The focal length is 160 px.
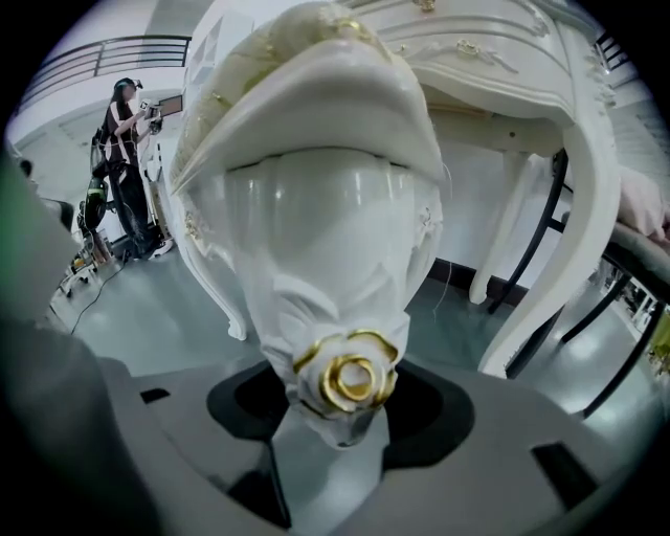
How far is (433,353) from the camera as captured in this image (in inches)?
14.18

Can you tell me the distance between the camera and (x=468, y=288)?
550 millimetres

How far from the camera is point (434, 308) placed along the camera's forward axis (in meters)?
0.491

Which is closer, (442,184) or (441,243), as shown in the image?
(442,184)

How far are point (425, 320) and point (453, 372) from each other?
0.176 metres

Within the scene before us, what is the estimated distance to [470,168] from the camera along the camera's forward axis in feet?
1.221

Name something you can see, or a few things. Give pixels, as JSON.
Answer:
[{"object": "gold rose", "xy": [355, 378]}]

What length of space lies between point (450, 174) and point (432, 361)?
0.582m

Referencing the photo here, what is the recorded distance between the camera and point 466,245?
50.0cm

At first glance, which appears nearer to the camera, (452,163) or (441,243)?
(452,163)

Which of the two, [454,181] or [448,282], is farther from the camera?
[448,282]

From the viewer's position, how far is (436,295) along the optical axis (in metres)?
0.539

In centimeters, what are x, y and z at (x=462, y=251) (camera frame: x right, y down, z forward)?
(48.1, -7.1, 52.0)

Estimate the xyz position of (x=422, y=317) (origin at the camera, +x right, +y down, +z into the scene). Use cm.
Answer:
(27.2, 15.4, 46.4)

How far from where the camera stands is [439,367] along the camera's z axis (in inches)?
12.75

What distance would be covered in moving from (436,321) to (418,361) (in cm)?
16.0

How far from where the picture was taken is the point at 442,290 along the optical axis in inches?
21.97

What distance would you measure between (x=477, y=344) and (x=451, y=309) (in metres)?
0.153
